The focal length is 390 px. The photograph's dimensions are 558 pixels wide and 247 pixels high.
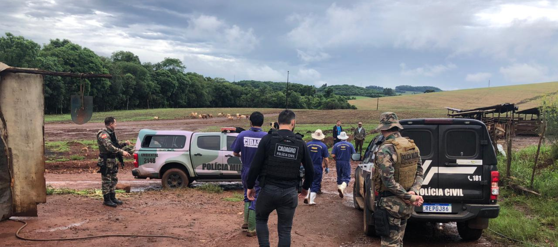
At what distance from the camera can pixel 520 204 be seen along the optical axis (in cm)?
930

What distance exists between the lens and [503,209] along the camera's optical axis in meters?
8.59

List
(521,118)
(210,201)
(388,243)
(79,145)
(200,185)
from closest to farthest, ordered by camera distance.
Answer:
(388,243) < (210,201) < (200,185) < (79,145) < (521,118)

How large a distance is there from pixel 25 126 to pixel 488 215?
7.47 m

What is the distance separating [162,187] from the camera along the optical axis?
1129 cm

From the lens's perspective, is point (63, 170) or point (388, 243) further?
point (63, 170)

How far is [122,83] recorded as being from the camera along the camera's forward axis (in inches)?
2955

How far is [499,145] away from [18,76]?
1738 centimetres

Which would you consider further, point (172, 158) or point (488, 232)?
point (172, 158)

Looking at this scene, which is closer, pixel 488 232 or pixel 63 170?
pixel 488 232

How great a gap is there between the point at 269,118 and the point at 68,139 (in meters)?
25.0

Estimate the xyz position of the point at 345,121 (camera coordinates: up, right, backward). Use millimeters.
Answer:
(175, 6995, -41594)

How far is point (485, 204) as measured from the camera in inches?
234

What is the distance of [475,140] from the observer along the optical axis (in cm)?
613

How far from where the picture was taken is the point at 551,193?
927 cm

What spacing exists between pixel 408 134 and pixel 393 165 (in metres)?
1.90

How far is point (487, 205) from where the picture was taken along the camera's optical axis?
5898mm

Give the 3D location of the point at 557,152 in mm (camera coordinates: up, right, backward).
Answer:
(-967, 9316, -13180)

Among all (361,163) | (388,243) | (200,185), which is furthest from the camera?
(200,185)

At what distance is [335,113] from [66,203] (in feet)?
140

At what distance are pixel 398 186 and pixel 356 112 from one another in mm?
46583

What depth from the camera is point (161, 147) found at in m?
11.0

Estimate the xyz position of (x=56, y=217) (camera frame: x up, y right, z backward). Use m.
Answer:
(-1.70, -4.03, -7.15)
